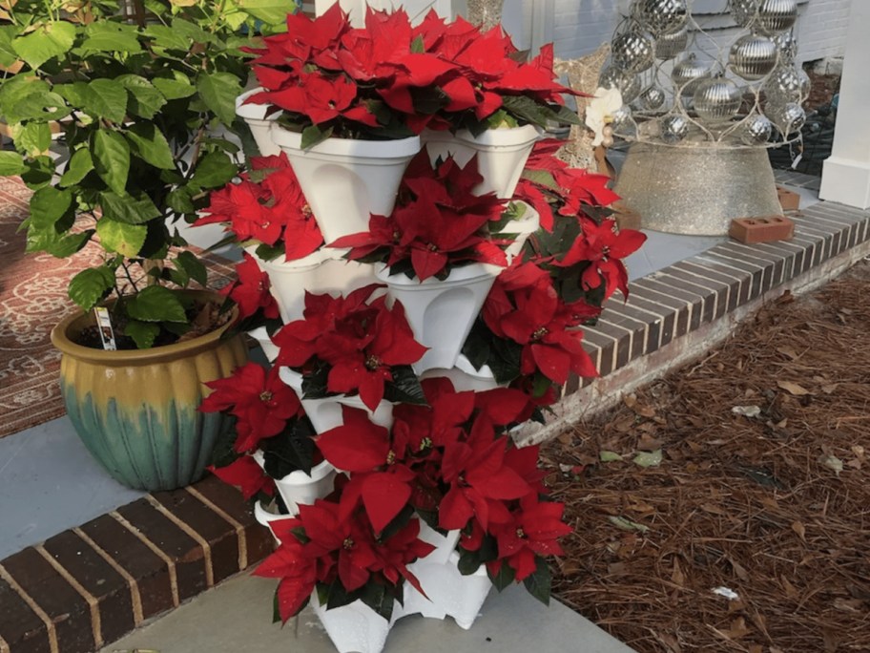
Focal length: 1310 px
What's the end-to-end length of the poinsettia flower cluster at (400, 74), in cm?
45 cm.

Between the gold glitter pot at (696, 185) and the poinsettia flower cluster at (400, 74), what's the distance, in cm?
218 cm.

Determine the physical width of the glazed ceramic pot at (147, 402). (in cm)
32 cm.

From where the camera stands, is the glazed ceramic pot at (147, 402) or the poinsettia flower cluster at (400, 74) closer?
The poinsettia flower cluster.

Is the white plastic planter at (346, 178) nearer the camera than the gold glitter pot at (696, 185), or is it the reverse?
The white plastic planter.

